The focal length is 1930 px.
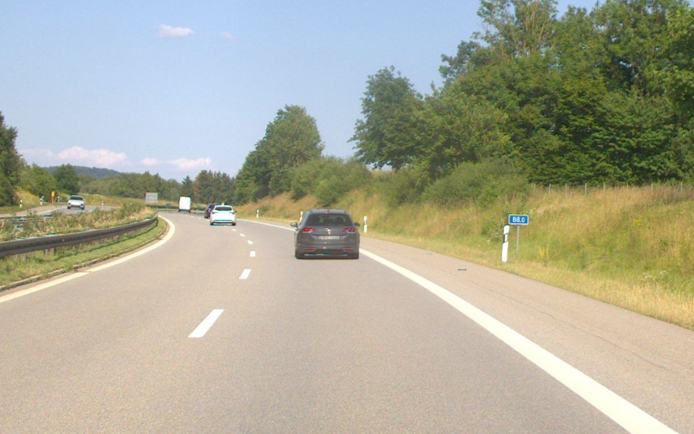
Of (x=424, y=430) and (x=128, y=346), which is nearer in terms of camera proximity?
(x=424, y=430)

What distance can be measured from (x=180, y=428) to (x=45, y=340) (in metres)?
9.00

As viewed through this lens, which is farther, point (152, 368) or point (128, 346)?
point (128, 346)

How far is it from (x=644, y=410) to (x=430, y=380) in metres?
2.99

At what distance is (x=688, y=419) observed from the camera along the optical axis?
1405 centimetres

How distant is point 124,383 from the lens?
16.9m

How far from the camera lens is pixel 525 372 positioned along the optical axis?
18.0 m

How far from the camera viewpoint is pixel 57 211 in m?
55.6

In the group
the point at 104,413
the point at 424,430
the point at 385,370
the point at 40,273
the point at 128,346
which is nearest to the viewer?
the point at 424,430

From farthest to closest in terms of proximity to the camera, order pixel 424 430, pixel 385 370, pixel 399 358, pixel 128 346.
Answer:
pixel 128 346 > pixel 399 358 > pixel 385 370 > pixel 424 430

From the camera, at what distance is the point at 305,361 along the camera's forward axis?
19291mm

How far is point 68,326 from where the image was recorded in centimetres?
2505

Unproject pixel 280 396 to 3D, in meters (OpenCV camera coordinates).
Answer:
(-0.54, 1.45, 15.78)

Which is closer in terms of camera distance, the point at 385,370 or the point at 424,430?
the point at 424,430

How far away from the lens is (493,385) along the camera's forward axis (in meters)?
16.8

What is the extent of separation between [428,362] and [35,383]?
4188mm

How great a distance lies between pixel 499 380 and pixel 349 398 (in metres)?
2.09

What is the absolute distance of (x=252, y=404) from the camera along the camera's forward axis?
1514 centimetres

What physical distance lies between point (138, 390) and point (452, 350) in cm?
517

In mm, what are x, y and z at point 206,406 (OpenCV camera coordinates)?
(-1089, 1455, 14960)

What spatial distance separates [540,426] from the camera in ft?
44.4

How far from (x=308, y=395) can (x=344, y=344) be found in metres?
5.68

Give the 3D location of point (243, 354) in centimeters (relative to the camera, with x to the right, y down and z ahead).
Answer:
(-108, 143, 2023)
